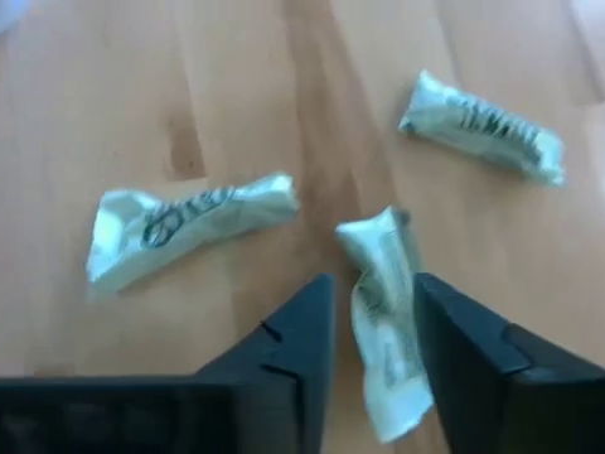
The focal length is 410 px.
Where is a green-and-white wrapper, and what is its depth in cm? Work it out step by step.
Pixel: (376, 238)
Edges: (373, 219), (409, 429)
Span in pixels = √((409 − 373)² + (429 − 219)²) = 213 px
Actual span ≈ 5.9 cm
Depth = focal length × actual span ÷ span in pixels = 410 × 5.9 ÷ 213 = 11.4 cm
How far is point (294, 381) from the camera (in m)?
0.06
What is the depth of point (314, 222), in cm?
12.5
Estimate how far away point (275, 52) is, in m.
0.13
